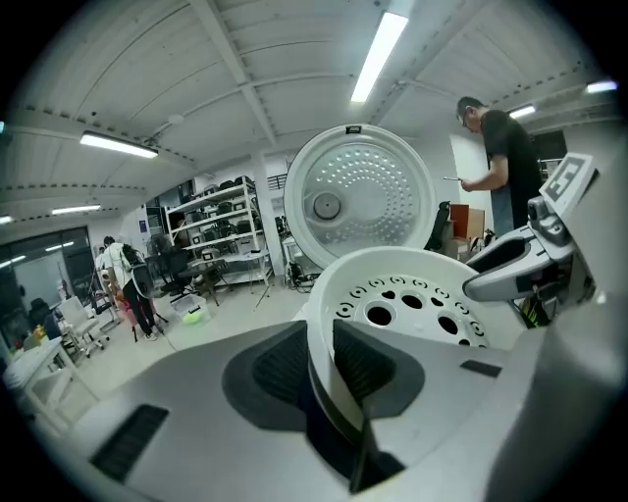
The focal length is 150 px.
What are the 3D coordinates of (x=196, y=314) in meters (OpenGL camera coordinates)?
(-1.582, -0.852, -1.531)

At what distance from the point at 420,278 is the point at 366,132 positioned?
0.25 m

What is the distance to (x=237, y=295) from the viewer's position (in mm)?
2273

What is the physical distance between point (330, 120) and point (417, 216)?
3069 mm

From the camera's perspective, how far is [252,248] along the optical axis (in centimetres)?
247.4

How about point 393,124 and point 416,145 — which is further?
point 416,145

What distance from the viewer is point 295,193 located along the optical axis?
8.86 inches

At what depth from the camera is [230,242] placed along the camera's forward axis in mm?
2840

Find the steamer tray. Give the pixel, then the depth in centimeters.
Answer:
(411, 293), 15.0 centimeters

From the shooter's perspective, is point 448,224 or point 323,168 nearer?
point 323,168

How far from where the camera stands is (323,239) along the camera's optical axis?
24.9cm

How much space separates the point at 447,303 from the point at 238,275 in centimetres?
318.2

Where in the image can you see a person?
[505, 157]

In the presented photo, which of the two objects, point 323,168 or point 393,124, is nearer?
point 323,168

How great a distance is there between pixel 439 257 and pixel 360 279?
105 mm

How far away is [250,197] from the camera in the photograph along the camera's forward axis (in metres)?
2.62

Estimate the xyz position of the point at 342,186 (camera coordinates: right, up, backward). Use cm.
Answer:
(4.2, 10.5, -23.5)

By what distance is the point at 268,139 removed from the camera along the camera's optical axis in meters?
2.46

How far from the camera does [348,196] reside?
0.781ft
